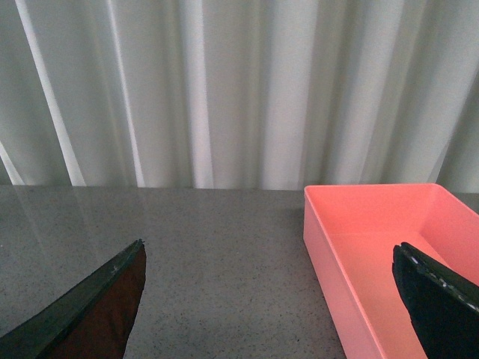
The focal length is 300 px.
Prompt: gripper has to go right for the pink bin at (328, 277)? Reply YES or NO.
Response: YES

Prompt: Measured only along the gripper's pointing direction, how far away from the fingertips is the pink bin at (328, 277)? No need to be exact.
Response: 20 centimetres

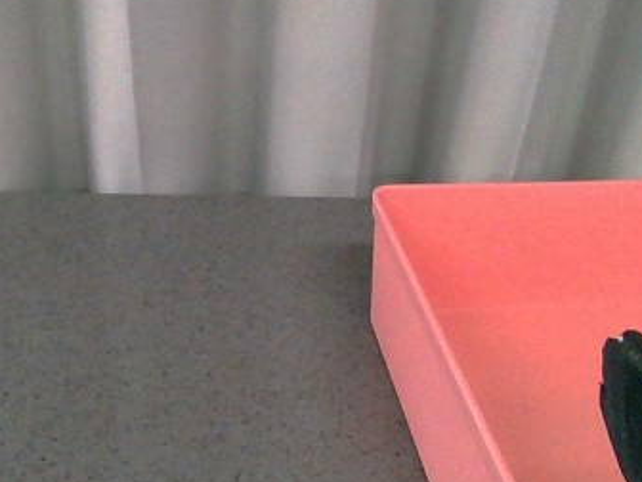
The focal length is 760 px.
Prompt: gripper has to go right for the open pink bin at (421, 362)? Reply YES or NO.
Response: YES

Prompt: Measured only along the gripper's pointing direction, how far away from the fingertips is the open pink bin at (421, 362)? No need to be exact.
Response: 24 centimetres

